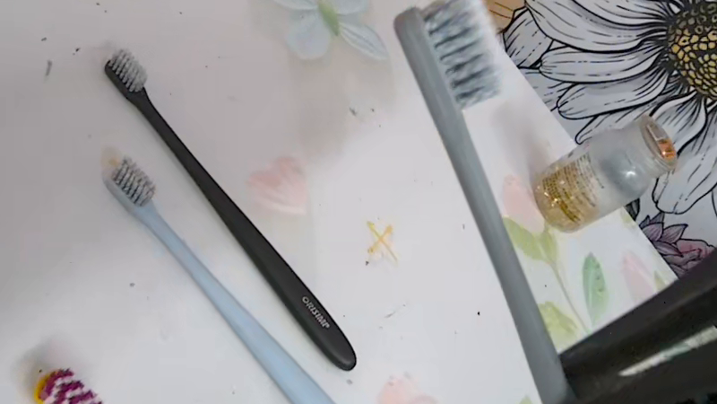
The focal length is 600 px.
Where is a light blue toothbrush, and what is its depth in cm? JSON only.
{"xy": [125, 180], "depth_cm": 27.1}
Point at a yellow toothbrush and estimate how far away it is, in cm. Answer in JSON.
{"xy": [66, 398], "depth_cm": 21.2}
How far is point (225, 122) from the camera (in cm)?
33.1
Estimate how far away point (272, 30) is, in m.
0.387
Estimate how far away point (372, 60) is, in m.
0.433
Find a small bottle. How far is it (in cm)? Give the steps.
Pixel: (616, 165)
Opposite edges: (540, 208), (668, 138)
Size in the image = √((668 - 540)² + (208 - 138)²) = 146 px
Real size ≈ 10.2 cm
Depth = focal length · real size / size in the image = 600 · 10.2 / 146 = 41.9 cm
